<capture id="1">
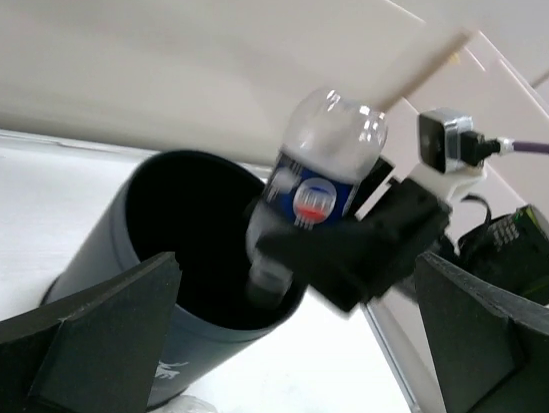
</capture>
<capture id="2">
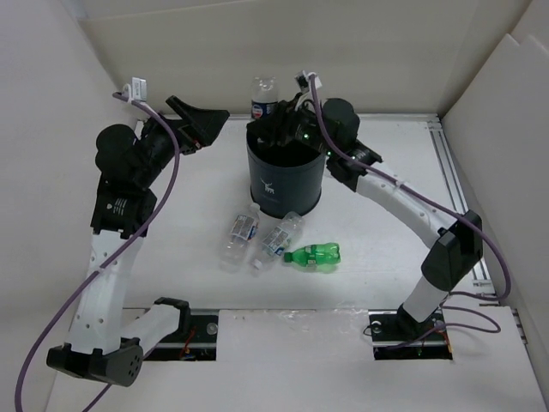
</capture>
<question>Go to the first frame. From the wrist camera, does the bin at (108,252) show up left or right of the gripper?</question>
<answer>Left</answer>
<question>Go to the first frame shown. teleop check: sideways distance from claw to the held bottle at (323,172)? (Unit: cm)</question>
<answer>Right by 1.4 cm</answer>
